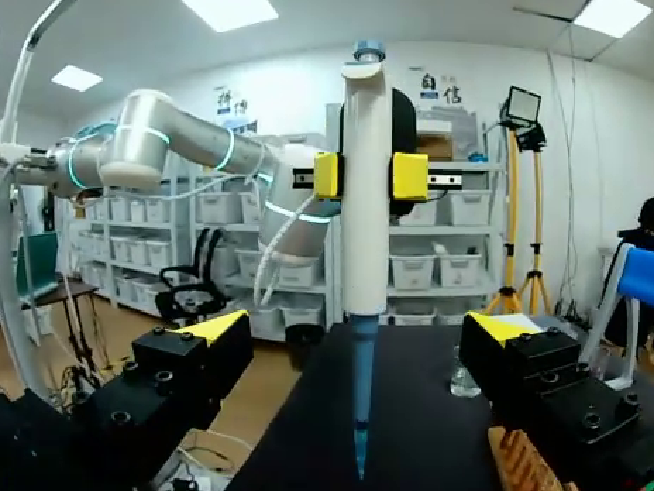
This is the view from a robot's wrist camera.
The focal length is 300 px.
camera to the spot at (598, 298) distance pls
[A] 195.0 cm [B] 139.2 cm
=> A
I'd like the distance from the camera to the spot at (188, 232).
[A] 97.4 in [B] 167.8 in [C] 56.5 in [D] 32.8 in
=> A
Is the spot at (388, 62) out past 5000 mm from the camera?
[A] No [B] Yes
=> A
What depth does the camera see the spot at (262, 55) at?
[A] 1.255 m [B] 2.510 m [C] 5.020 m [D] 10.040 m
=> B
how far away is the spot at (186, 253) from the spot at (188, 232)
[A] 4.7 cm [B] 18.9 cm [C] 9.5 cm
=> B
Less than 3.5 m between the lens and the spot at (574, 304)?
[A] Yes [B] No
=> A
